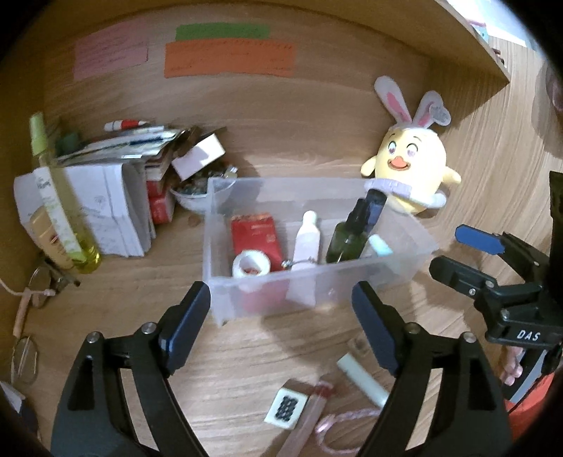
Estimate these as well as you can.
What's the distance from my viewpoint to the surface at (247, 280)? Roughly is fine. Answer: approx. 0.16 meters
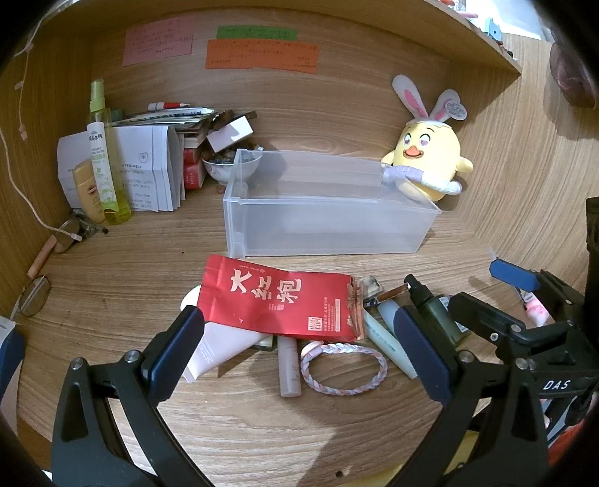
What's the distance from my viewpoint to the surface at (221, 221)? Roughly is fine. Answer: approx. 0.31 meters
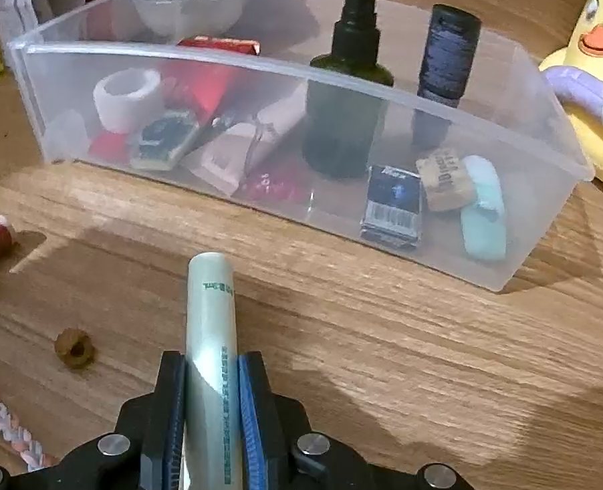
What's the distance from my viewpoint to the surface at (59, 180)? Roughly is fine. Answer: approx. 0.19 meters
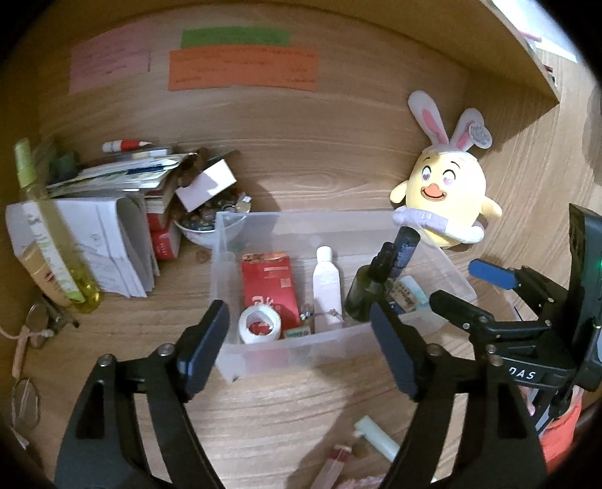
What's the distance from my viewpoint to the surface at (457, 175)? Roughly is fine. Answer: approx. 0.29 meters
